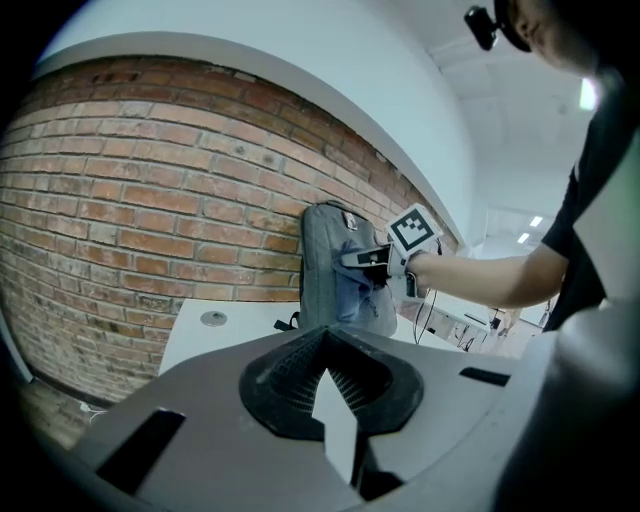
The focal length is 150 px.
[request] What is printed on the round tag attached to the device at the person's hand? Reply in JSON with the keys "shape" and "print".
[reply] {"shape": "not round; the tag is a white square-like plate", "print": "a black and white square marker pattern"}
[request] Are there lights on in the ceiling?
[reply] Yes, there are bright lights on the ceiling.
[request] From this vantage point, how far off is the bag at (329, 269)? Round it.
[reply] About 31 centimeters.
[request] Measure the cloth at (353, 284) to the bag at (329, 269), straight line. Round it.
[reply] It's about 6 centimeters.
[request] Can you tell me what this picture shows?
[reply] A person with a gripper device on their hand is handling a dark blue cloth at a grey backpack, which stands on a white table against a brick wall.
